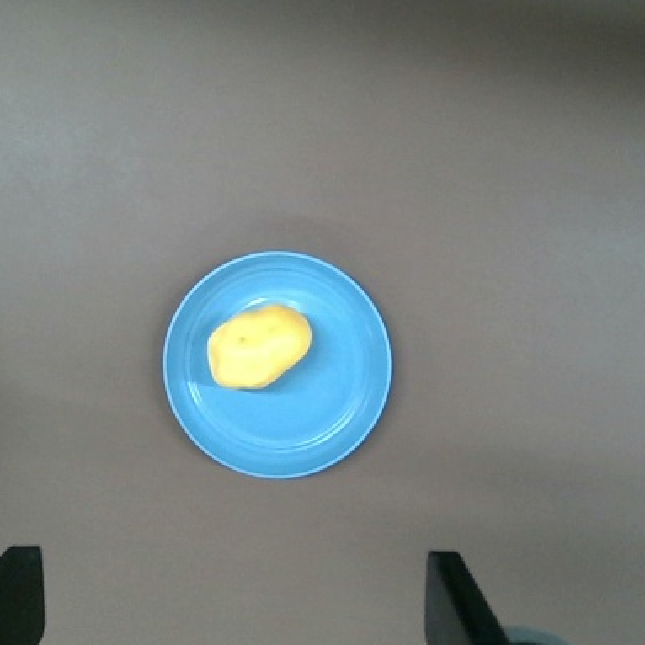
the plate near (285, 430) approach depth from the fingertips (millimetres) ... 418
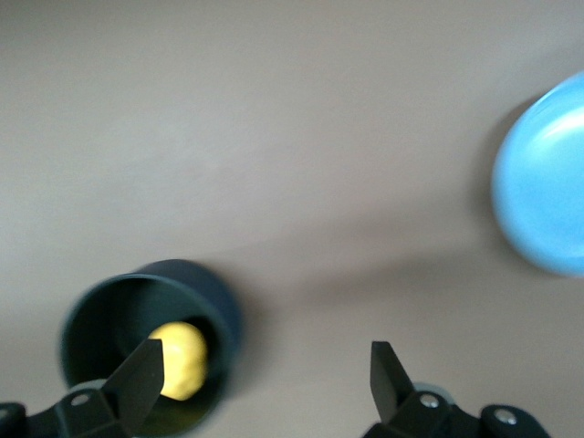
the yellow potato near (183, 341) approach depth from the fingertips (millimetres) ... 193
